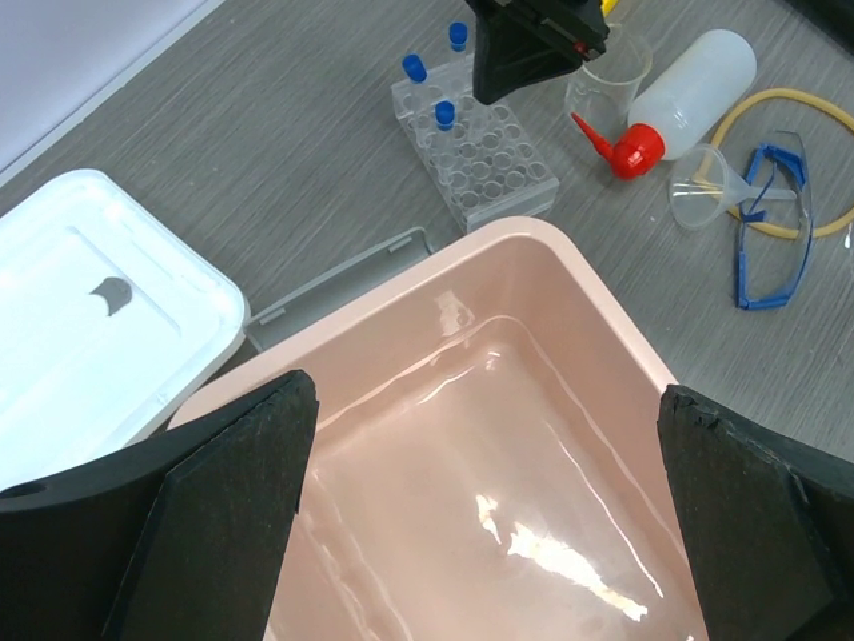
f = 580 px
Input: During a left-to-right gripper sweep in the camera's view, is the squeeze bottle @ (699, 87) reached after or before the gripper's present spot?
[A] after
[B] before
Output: A
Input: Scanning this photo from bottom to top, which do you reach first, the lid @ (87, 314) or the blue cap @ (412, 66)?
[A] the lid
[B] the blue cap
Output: A
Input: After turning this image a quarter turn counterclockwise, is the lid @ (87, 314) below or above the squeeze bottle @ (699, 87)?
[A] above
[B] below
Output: B
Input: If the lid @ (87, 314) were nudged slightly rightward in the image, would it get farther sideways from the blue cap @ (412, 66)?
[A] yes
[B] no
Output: B
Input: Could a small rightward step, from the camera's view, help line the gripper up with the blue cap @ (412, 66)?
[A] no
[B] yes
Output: A
